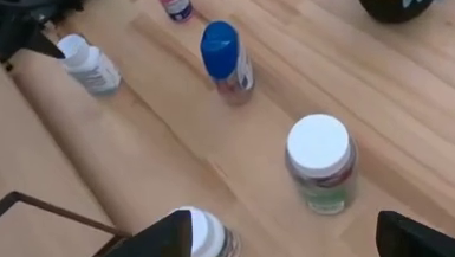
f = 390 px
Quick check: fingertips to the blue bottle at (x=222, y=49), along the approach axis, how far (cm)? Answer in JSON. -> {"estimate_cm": 32.5}
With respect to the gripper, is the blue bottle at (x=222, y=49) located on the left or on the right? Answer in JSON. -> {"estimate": "left"}
